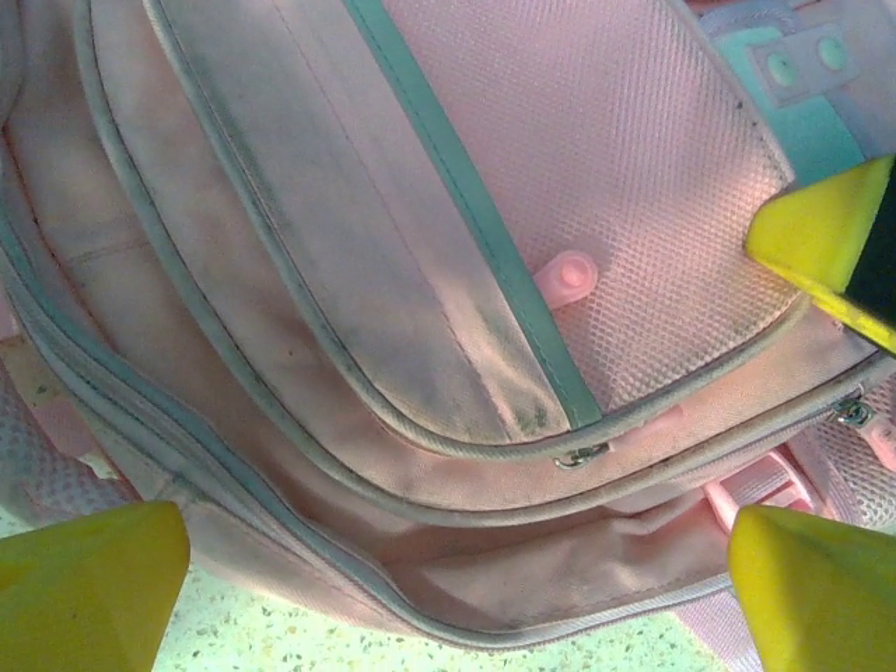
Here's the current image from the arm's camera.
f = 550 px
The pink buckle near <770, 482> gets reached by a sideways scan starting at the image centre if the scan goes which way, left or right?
Right.

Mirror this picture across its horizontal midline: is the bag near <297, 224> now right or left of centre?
Left.

